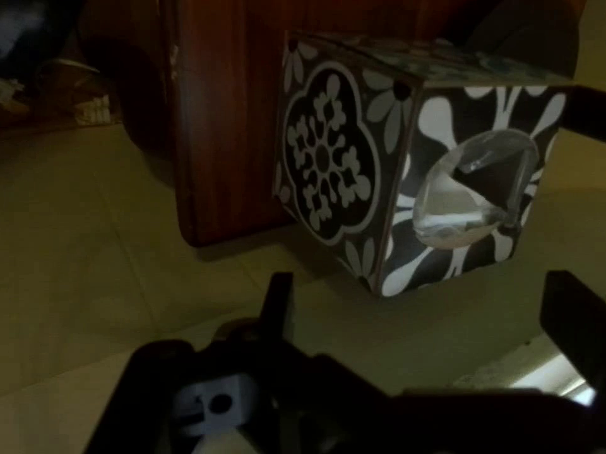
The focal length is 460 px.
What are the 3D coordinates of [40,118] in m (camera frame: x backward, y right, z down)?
(-0.703, -0.380, -0.158)

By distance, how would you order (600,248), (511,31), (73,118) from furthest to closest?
(73,118), (600,248), (511,31)

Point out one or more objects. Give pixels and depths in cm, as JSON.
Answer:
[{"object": "box", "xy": [332, 152], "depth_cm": 25.1}]

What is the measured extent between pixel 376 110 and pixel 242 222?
0.502ft

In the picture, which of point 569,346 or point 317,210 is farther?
point 317,210

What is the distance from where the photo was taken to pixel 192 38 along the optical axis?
0.258m

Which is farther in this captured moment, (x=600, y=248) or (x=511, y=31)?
(x=600, y=248)

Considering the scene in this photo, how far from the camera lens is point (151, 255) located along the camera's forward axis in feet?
1.423

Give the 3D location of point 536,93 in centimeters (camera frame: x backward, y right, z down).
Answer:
(-22.3, 11.6, -6.6)

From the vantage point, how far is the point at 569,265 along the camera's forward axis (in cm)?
36.4

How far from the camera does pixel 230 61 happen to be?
273 mm

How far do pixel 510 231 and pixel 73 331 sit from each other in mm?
309

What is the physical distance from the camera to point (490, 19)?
12.26 inches

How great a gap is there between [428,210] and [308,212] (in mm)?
86

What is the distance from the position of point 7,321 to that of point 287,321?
0.309m

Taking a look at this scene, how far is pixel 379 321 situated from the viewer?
0.313 metres

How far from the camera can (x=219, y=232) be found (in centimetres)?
33.0

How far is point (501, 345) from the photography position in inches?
11.43
